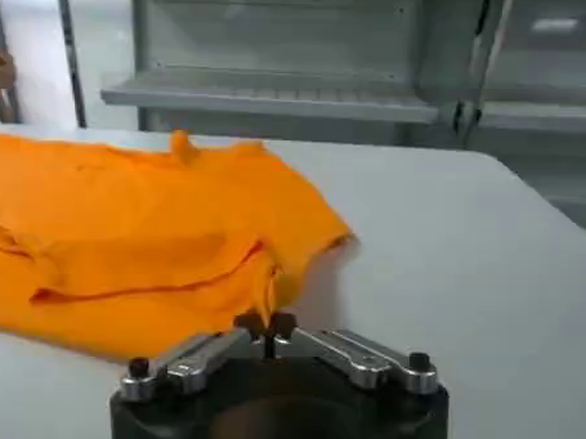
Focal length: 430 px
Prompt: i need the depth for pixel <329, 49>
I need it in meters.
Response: It's 1.414 meters away.

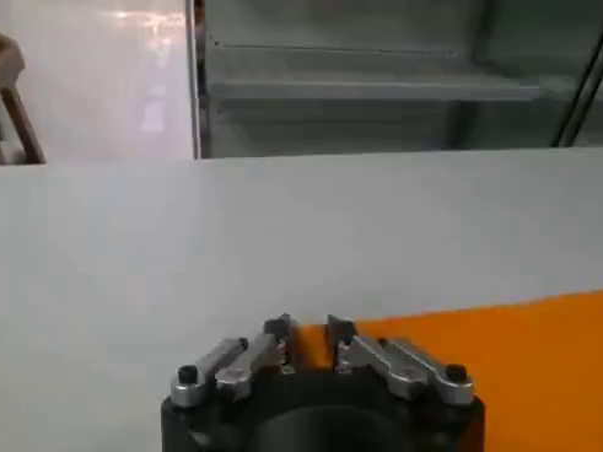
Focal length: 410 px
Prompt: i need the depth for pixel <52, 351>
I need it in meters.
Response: It's 0.200 meters away.

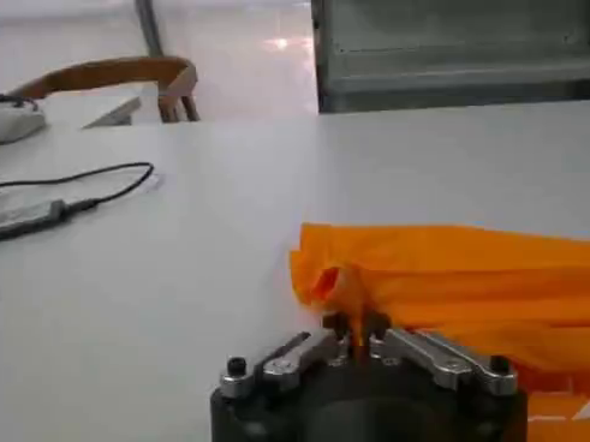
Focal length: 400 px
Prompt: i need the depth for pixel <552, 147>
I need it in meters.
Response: It's 0.407 meters away.

